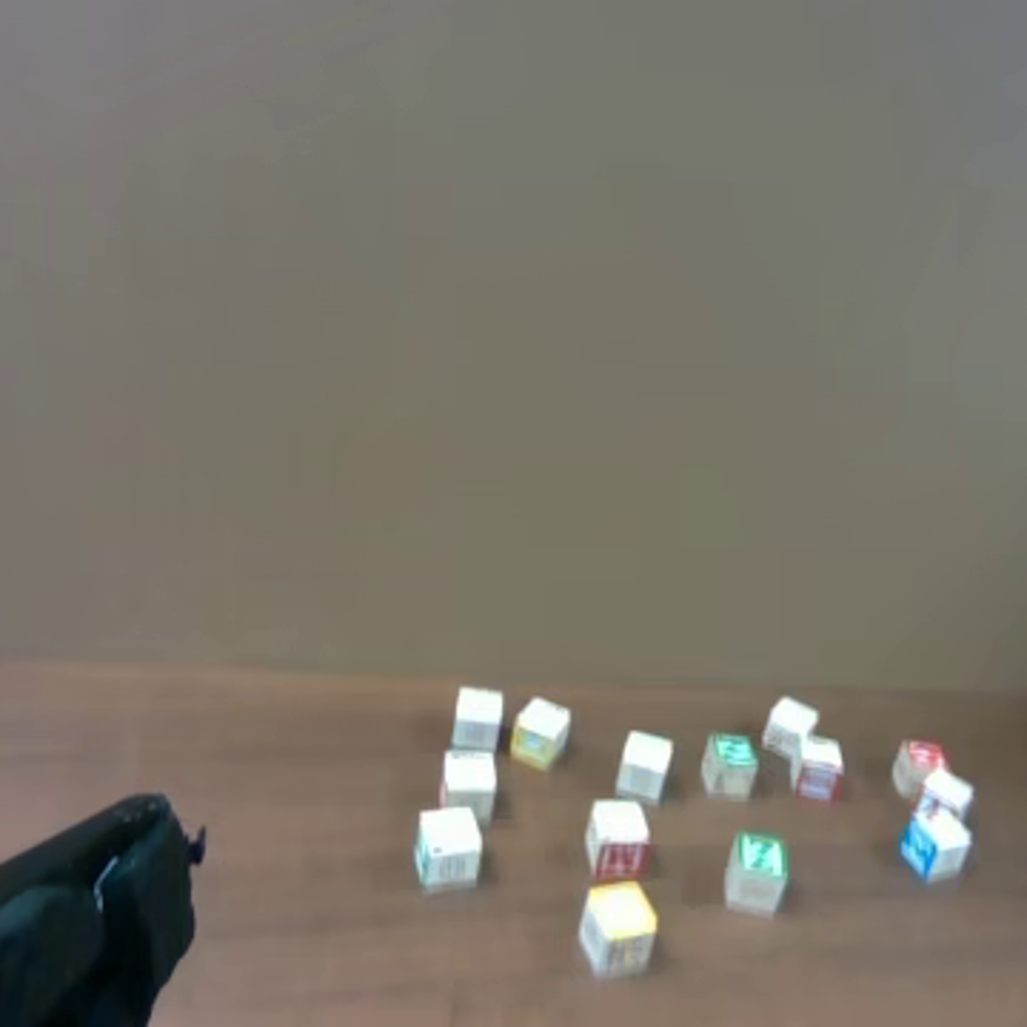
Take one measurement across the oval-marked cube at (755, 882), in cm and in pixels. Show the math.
True span ≈ 4.6 cm
Edges: (755, 834), (755, 914)
Apparent span = 914 − 834 = 80 px
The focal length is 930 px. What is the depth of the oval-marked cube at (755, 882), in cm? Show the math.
Depth = focal length × true span ÷ apparent span = 930 × 4.6 ÷ 80 = 53.5 cm
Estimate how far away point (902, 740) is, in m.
0.755
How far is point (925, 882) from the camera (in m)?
0.603
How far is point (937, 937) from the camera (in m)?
0.560
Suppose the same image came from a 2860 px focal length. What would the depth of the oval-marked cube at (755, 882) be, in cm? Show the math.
Depth = focal length × true span ÷ apparent span = 2860 × 4.6 ÷ 80 = 164.4 cm
